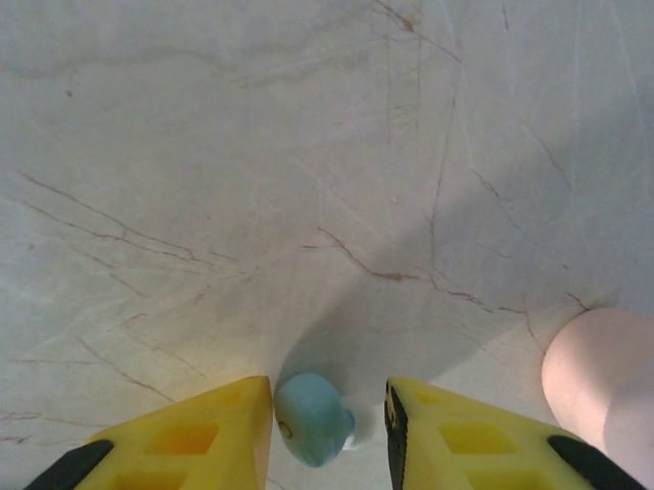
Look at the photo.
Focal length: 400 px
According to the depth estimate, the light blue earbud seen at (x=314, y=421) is 0.09 m from the camera.
